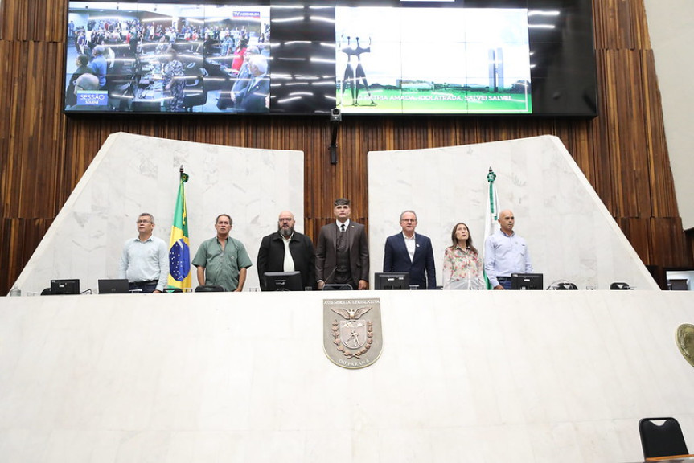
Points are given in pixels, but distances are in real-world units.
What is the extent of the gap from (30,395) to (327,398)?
1.94 m

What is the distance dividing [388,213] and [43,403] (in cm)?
536

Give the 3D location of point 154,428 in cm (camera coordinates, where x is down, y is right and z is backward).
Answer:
(124, -121, -399)

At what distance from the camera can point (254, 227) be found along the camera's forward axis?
8.52 meters

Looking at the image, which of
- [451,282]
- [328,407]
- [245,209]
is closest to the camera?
[328,407]

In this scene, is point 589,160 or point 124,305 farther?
point 589,160

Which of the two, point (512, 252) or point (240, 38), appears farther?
point (240, 38)

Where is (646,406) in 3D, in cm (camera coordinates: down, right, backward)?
(121, 206, -438)

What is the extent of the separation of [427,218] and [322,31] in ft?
10.3

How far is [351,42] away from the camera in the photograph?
30.2ft

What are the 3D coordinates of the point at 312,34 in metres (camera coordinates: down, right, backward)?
(-2.86, -0.50, -9.20)

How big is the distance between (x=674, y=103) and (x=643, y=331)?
5.87m

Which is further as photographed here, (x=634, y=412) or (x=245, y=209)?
(x=245, y=209)

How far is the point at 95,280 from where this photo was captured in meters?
7.55

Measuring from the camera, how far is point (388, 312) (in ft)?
15.1

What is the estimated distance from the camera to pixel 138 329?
445 centimetres

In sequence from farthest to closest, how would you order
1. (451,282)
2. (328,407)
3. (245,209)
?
(245,209), (451,282), (328,407)

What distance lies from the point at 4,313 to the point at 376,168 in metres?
5.29

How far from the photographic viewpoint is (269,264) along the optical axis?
5789mm

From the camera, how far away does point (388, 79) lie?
917 centimetres

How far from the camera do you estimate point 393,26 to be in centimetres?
924

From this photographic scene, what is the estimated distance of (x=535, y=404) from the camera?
4.25 meters

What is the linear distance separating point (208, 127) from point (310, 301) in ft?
17.6
